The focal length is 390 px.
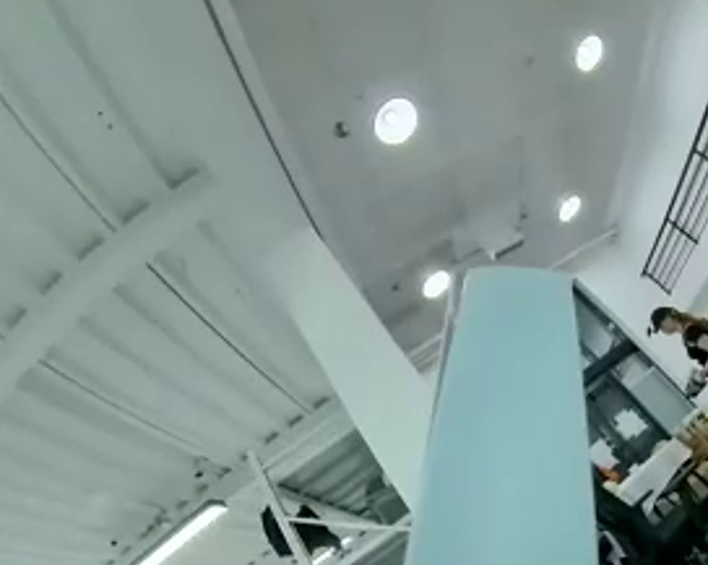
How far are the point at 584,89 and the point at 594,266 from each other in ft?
10.779

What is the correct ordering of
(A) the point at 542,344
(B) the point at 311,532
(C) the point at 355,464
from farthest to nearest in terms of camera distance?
(C) the point at 355,464
(B) the point at 311,532
(A) the point at 542,344

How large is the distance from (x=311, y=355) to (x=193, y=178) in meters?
1.423

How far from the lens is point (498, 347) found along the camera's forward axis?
0.349 feet

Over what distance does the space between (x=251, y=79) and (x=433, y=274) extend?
210.99 inches

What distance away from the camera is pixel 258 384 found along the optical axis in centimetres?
270.7

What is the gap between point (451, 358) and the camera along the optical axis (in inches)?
4.24

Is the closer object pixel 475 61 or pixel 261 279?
pixel 261 279

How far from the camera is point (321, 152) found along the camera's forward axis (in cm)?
497.4

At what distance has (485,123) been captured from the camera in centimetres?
552.7

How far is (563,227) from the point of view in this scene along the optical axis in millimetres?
7030

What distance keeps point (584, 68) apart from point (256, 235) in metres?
5.492

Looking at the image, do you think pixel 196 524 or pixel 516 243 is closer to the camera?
pixel 196 524

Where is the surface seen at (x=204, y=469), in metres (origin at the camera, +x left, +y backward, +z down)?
(1.231, -2.906, 1.348)

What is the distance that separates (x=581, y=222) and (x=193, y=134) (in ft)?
24.251

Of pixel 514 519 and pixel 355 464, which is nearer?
pixel 514 519

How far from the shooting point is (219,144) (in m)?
1.633

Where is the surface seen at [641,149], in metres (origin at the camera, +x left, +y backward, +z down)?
(-4.521, -5.574, -2.570)

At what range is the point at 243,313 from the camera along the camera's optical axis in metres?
2.342

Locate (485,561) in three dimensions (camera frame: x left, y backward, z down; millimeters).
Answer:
(-25, -67, 59)

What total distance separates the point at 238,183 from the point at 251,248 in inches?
18.44

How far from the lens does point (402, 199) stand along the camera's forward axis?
5798mm

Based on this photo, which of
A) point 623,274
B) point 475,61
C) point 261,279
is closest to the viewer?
point 261,279
